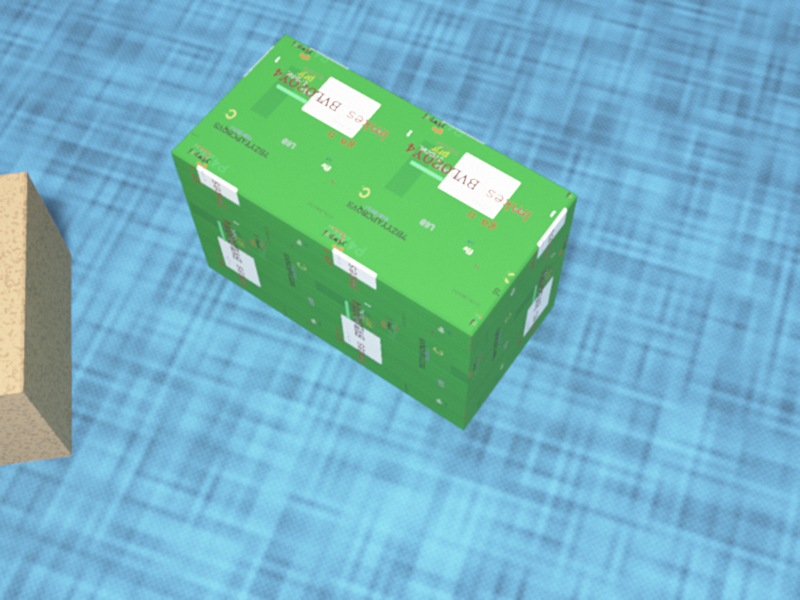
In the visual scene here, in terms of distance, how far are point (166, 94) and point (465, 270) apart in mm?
195

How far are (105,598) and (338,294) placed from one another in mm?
129

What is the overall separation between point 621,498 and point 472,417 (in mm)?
59

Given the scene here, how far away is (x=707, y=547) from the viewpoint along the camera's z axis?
387 mm

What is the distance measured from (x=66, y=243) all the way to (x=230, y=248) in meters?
0.081

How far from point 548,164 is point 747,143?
0.083 metres

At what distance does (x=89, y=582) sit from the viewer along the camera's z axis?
0.385 m

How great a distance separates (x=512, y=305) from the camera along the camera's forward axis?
14.46 inches

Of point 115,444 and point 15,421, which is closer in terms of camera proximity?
point 15,421

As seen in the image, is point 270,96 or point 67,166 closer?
point 270,96

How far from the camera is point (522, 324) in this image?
39.8 cm

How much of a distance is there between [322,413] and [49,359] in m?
0.097

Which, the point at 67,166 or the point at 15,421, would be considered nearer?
the point at 15,421

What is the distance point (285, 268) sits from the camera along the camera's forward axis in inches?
15.46

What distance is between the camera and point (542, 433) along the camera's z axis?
1.338ft

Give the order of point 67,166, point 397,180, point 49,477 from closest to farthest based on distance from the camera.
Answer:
point 397,180 → point 49,477 → point 67,166

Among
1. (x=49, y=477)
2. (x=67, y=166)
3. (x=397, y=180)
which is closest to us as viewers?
(x=397, y=180)

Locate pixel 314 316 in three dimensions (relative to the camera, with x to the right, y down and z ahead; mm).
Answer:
(-31, 6, 412)

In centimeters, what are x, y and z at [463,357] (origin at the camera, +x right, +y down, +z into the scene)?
(2.0, 1.8, 35.7)

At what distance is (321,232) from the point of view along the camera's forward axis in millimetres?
359

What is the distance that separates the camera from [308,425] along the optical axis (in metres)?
0.411

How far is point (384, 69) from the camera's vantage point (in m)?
0.488

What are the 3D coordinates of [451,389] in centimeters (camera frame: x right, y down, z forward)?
(1.7, 3.0, 38.4)
